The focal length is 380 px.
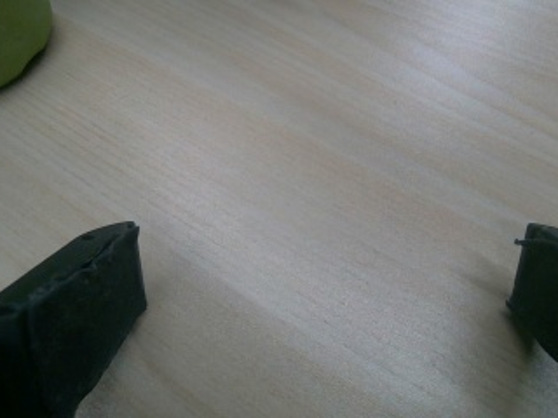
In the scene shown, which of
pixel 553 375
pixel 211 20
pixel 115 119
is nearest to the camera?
pixel 553 375

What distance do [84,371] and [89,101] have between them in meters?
0.10

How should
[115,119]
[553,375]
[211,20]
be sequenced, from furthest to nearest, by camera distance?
[211,20]
[115,119]
[553,375]

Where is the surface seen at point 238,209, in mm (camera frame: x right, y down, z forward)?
(-12, 0, 110)

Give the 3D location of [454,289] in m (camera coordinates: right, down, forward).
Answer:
(0.046, 0.021, 0.098)

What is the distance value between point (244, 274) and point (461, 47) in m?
0.12

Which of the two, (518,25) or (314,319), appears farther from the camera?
(518,25)

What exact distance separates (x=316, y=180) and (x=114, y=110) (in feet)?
0.24

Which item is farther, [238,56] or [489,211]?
[238,56]

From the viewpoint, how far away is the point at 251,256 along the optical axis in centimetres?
10.4

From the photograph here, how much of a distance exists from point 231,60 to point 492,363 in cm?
12.4

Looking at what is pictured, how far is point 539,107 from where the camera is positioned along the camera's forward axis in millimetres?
125

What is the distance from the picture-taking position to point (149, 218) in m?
0.11

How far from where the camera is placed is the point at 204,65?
136 mm

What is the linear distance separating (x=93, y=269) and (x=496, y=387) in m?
0.09

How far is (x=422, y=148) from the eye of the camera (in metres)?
0.12

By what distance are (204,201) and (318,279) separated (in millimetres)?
40

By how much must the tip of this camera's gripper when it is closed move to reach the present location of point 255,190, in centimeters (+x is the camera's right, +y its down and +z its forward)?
(-1.9, -1.2, 0.1)

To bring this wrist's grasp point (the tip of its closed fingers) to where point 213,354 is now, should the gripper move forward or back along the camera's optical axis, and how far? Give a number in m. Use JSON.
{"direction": "back", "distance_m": 0.019}

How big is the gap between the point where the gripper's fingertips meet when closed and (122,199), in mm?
59

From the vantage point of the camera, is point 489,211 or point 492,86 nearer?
point 489,211

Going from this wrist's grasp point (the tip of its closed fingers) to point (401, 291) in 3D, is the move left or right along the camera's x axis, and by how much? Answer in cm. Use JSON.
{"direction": "right", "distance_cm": 2.0}

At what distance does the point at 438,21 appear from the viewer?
0.476 feet

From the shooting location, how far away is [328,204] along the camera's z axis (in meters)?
0.11

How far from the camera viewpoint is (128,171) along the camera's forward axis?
0.12m

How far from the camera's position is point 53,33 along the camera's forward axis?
0.477ft

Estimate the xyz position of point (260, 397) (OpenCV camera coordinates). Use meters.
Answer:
(-0.004, 0.044, 0.088)
